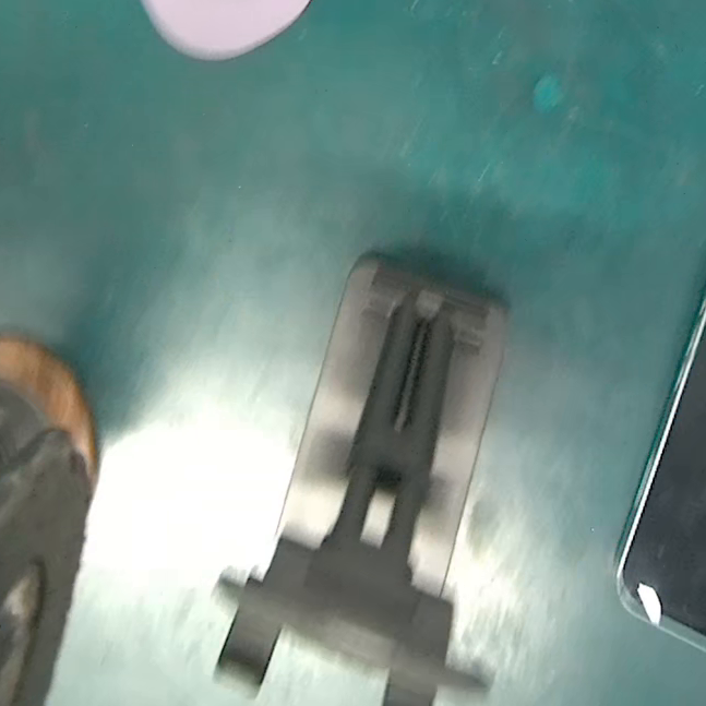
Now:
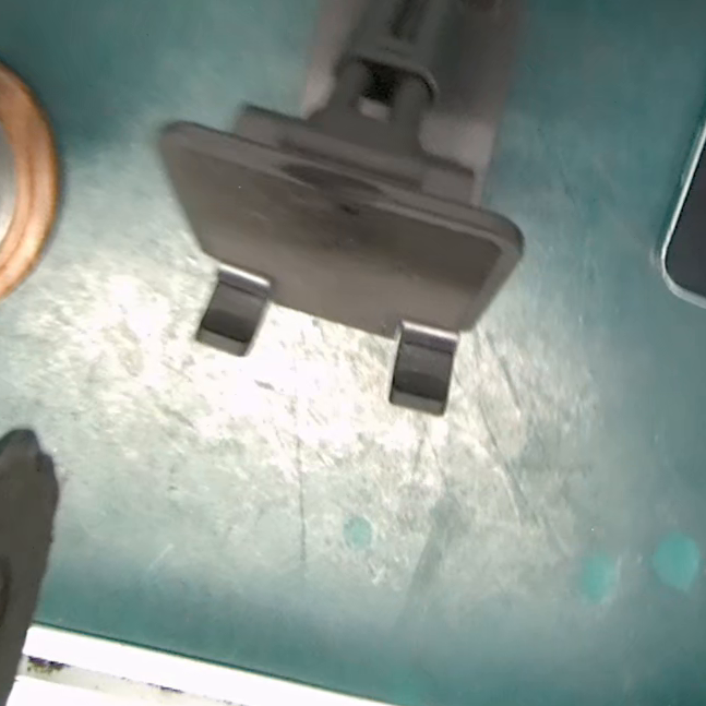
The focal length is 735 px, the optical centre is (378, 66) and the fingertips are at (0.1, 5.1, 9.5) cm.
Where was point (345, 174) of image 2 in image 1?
[352, 609]
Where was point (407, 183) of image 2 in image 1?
[401, 626]
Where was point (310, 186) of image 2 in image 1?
[325, 622]
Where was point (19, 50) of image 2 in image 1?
[70, 345]
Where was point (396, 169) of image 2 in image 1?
[392, 601]
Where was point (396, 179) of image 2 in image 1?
[393, 621]
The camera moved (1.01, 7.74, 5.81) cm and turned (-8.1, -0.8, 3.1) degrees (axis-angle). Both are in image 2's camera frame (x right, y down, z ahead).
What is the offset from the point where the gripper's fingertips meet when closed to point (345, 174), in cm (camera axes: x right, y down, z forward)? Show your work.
In image 1: (352, 609)
Lens distortion: small, but non-square pixels can throw off triangulation
Depth: about 13.9 cm
Right of the camera = (x - centre x) * depth / focal length = (345 - 378) * 13.9 / 735 = -0.6 cm
Down from the camera = (y - centre y) * depth / focal length = (174 - 66) * 13.9 / 735 = 2.0 cm
From the fingertips = (right, down, depth) - fingertips = (-0.6, 2.0, 13.9) - (0.1, 5.1, 9.5) = (-0.7, -3.1, 4.4) cm
If I closed now, would that point be between the fingertips? no
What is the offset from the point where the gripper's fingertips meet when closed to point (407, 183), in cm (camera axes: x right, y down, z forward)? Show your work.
In image 1: (401, 626)
Lens distortion: small, but non-square pixels can throw off triangulation
Depth: about 14.1 cm
Right of the camera: about 0.6 cm
Down from the camera: about 2.1 cm
From the fingertips = (right, down, depth) - fingertips = (0.6, 2.1, 14.1) - (0.1, 5.1, 9.5) = (0.5, -3.0, 4.6) cm
If I closed now, would that point be between the fingertips? no
